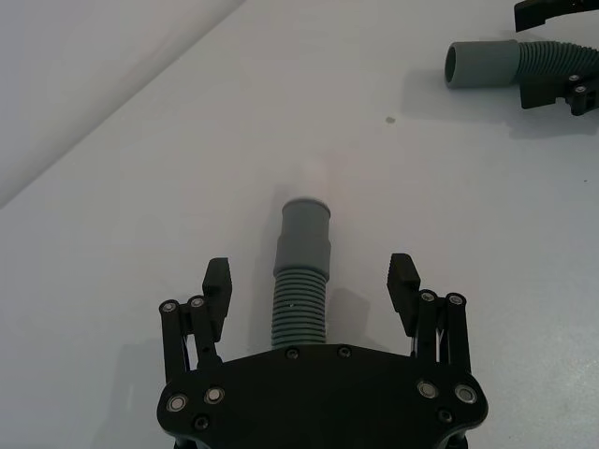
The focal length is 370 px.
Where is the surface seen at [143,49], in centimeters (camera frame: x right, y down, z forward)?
(-10.8, -12.3, 25.3)

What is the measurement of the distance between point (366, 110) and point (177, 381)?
19.5cm

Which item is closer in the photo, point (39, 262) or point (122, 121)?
point (39, 262)

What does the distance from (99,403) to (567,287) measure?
0.22 metres

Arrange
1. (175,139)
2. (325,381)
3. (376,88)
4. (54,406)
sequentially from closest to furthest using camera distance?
(325,381) → (54,406) → (175,139) → (376,88)

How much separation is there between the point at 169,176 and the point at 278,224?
6.4cm

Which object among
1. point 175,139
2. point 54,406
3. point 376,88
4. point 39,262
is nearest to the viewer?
point 54,406

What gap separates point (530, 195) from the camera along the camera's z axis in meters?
0.21

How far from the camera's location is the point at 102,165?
0.20 metres

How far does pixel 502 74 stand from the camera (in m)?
0.25

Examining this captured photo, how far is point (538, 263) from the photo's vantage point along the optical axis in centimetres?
18.6

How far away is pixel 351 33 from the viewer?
0.940ft

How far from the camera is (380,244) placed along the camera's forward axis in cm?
18.2

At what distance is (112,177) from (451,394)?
0.595 feet

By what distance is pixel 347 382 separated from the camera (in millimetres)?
102

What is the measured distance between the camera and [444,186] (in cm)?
20.8

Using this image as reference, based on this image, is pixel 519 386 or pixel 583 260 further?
pixel 583 260

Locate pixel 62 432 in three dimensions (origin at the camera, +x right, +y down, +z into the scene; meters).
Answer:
(-0.085, 0.075, 0.131)

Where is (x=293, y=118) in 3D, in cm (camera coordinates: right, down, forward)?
(-0.3, -6.6, 22.6)

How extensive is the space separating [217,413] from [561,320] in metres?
0.16

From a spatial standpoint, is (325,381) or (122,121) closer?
(325,381)

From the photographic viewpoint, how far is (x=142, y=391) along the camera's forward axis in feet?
0.47

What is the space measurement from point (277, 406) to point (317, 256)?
0.231ft
